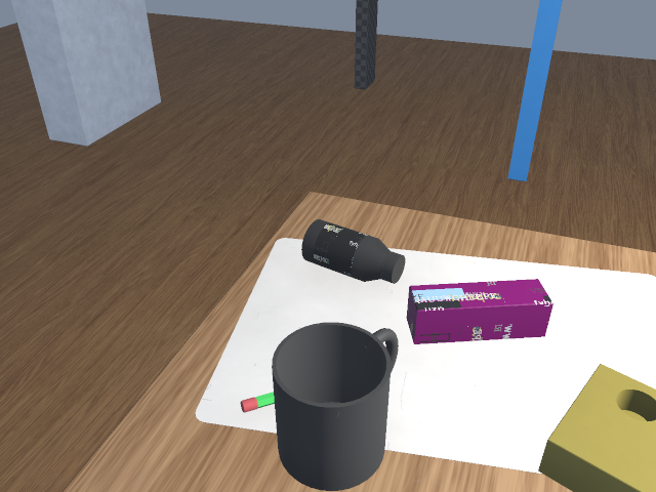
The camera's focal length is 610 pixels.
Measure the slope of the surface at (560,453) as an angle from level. 89 deg
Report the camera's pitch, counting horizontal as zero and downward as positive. 34 deg
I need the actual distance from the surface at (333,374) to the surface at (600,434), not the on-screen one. 0.194 m
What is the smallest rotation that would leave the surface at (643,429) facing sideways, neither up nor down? 90 deg
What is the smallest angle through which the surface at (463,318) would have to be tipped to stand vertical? 0 deg
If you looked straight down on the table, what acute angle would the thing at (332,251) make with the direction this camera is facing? 58 deg
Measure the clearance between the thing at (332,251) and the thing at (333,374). 0.123 m
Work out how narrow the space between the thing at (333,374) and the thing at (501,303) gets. 0.056 m
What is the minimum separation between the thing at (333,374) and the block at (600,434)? 0.111 m
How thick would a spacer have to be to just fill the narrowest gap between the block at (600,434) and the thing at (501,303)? 0.070 m
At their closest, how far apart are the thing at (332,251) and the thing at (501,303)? 0.037 m
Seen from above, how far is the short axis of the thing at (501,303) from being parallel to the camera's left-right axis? 86 deg
